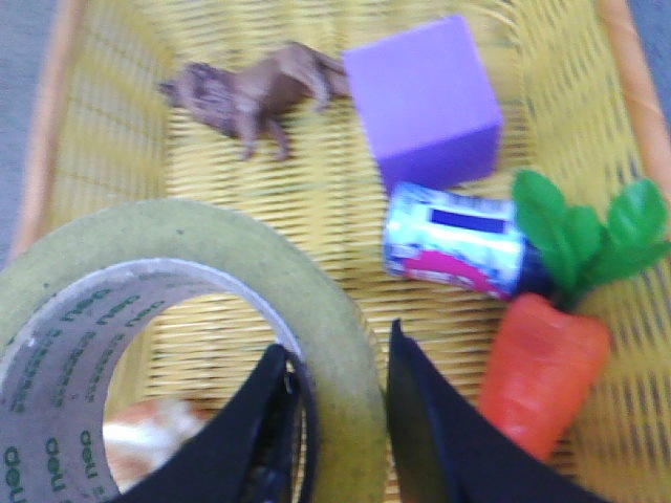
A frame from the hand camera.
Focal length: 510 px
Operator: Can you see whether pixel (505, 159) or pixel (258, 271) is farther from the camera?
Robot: Pixel (505, 159), by depth.
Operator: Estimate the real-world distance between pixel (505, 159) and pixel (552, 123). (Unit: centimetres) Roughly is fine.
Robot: The distance is about 3 centimetres.
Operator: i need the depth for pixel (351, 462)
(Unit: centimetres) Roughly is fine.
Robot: It's about 10 centimetres away.
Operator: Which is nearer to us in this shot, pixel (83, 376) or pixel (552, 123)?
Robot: Should be pixel (83, 376).
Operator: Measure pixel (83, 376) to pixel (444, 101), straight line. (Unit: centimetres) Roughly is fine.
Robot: Close to 18 centimetres.
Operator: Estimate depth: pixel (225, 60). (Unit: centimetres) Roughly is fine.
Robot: 34 centimetres from the camera.
